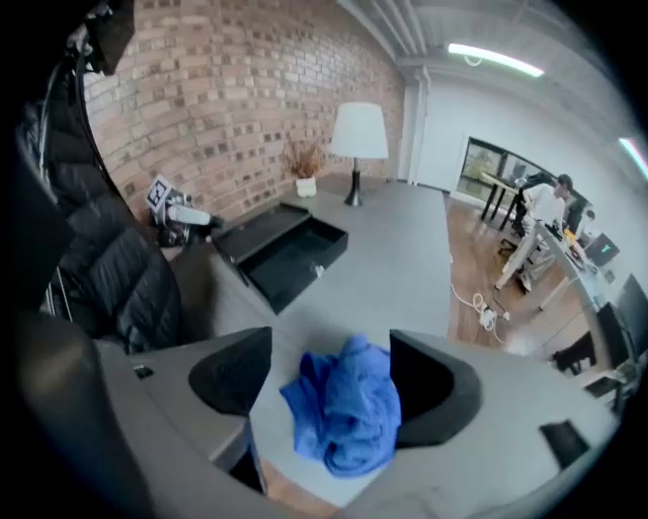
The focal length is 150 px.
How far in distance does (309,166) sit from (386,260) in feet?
1.736

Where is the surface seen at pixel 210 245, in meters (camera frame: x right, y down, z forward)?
(-0.420, -0.040, 0.481)

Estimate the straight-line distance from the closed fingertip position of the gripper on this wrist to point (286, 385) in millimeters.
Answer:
166

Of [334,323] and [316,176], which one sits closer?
[334,323]

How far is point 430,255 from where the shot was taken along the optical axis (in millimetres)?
368

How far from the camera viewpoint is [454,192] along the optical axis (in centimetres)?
254.3

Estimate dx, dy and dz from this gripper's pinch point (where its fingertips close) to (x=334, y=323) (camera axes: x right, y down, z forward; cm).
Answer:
(2.4, 6.8, 15.4)

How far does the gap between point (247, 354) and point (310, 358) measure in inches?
6.92

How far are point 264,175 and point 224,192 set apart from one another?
0.254 metres

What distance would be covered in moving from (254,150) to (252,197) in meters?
0.255

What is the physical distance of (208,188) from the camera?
571 millimetres

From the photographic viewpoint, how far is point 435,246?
39.3 centimetres

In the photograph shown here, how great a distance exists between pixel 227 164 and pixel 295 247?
59.5cm

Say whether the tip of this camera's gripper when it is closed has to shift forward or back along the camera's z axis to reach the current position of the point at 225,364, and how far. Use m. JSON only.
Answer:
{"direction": "back", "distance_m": 0.060}

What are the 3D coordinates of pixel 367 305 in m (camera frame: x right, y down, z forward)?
(0.082, 0.095, 0.283)

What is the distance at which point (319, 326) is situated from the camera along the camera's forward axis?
259mm

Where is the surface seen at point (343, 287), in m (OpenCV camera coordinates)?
(0.040, 0.065, 0.320)

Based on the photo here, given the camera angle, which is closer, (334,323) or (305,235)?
(334,323)

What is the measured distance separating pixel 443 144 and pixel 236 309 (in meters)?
3.764

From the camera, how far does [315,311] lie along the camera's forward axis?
0.925 feet

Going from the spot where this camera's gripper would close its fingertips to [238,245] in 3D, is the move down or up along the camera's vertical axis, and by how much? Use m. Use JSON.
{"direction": "up", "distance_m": 0.080}

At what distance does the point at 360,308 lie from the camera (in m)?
0.279

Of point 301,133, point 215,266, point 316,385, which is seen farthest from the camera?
point 301,133

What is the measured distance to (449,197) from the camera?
2.609 metres

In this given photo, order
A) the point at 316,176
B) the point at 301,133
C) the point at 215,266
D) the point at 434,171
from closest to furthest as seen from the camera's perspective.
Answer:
the point at 215,266
the point at 301,133
the point at 316,176
the point at 434,171

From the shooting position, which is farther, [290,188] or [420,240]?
[290,188]

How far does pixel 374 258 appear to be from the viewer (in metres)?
0.377
